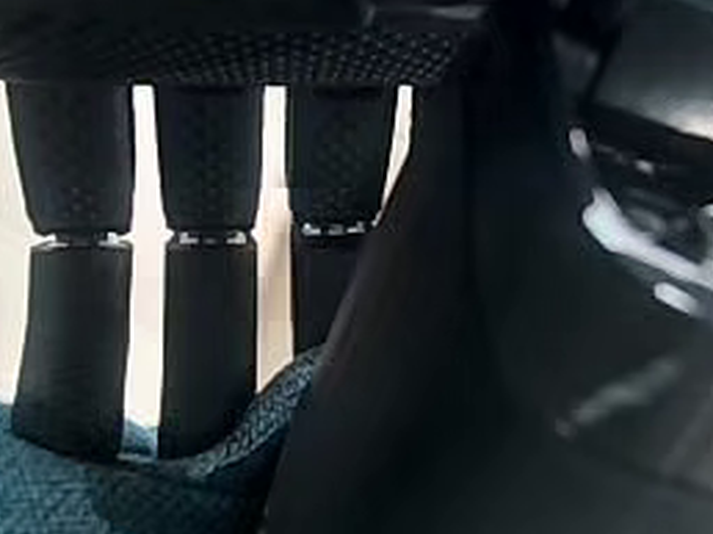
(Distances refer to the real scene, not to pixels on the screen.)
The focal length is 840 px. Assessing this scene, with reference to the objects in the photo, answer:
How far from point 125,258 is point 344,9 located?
0.237 feet

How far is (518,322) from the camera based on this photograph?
6.3 centimetres

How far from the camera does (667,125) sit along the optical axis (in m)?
0.065

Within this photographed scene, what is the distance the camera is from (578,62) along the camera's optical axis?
0.064 metres

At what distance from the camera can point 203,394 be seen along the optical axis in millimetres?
133

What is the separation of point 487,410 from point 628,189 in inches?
0.78

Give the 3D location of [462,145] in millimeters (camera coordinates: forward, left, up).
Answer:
(68, -9, 10)

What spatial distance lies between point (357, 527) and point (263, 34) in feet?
0.151

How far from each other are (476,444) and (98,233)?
77 millimetres

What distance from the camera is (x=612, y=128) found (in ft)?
0.210

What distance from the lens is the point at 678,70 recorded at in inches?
2.48

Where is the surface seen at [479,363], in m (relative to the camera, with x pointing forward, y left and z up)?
(0.065, -0.009, -0.007)

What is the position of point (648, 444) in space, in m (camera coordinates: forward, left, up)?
(0.062, -0.020, -0.012)

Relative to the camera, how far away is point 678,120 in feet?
0.212

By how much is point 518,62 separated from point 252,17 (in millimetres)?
23

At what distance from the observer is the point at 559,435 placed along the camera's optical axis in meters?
0.063

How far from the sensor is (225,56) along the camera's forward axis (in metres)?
0.082
